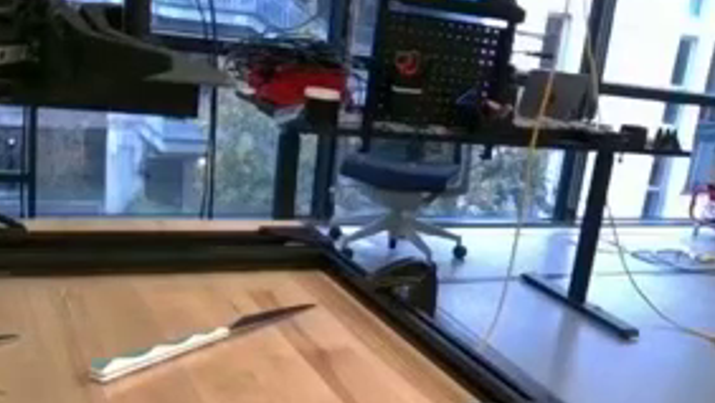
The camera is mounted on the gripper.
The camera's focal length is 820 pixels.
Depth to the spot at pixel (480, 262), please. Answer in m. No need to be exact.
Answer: About 4.12 m.
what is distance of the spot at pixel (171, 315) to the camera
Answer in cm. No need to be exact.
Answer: About 67 cm.
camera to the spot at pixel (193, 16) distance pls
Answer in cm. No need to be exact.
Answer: About 343 cm.
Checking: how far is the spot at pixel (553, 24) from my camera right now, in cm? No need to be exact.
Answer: About 420 cm.
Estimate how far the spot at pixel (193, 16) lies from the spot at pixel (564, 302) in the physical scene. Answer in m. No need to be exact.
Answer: About 1.99 m.
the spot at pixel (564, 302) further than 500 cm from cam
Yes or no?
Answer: No.
